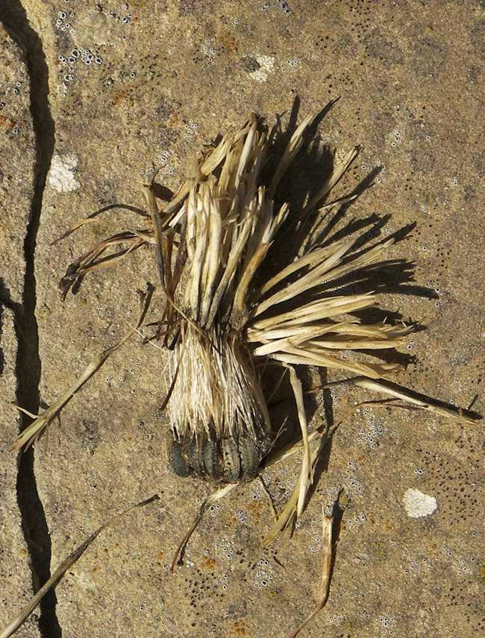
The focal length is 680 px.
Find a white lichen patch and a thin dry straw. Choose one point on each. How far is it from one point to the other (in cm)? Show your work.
White lichen patch: pixel (63, 174), depth ≈ 7.5 cm
Thin dry straw: pixel (78, 384), depth ≈ 7.6 cm
Offset in the image plane ≈ 2.3 cm
Depth offset = 7.6 - 7.5 = 0.1 cm
Straight-line distance = √(offset in the image plane² + depth offset²) = √(2.3² + 0.1²) = 2.3 cm
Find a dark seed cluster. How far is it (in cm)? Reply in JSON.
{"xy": [216, 458], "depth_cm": 7.2}
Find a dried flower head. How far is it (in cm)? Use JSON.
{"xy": [243, 300], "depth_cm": 7.1}
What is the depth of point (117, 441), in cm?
7.7
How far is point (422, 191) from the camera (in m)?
0.08
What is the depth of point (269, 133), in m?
0.07
